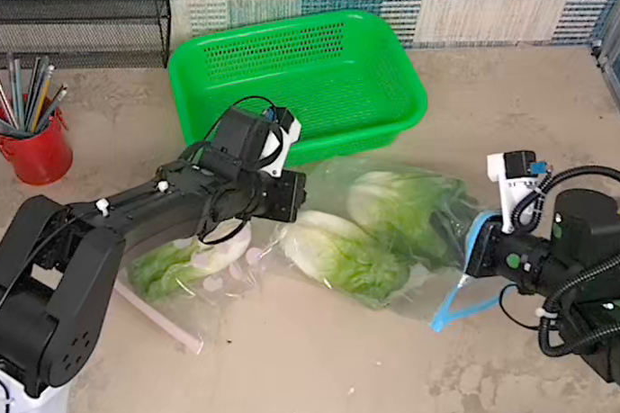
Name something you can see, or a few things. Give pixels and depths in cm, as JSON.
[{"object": "coloured pencils bundle", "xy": [36, 108], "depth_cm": 102.3}, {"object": "green plastic basket", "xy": [340, 79], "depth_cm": 119.0}, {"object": "red pencil cup", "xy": [42, 157], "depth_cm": 106.0}]
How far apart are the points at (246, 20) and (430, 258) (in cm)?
56.3
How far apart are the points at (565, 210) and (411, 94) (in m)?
0.413
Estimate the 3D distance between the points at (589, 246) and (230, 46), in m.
0.653
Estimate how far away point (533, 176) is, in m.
0.764
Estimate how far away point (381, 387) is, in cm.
86.2
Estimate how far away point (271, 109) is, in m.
0.893
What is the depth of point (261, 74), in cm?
118.4
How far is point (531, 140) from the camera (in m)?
1.110
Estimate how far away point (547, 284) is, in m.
0.713
